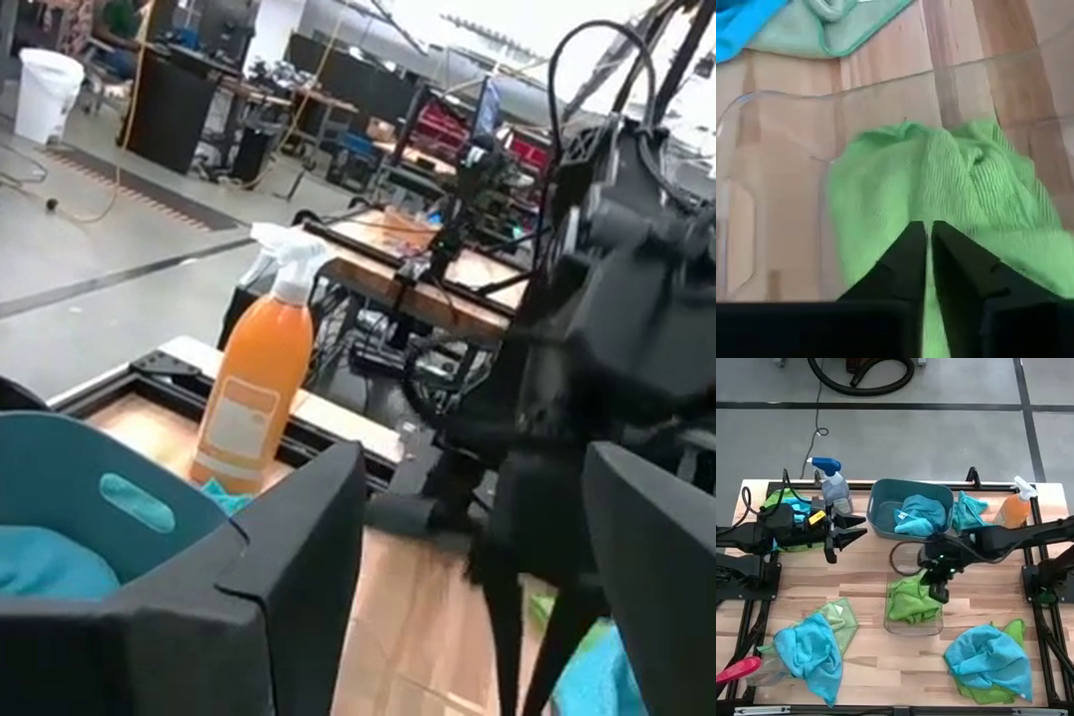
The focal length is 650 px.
**Side of the teal tub at column 23, row 468 with respect to the end effector: left or right? Tell me briefly.**
left

**How far ahead, along the approach direction, is the teal tub at column 23, row 468 from the gripper fingers (m)? Tell me briefly.**
Roughly 0.273 meters.

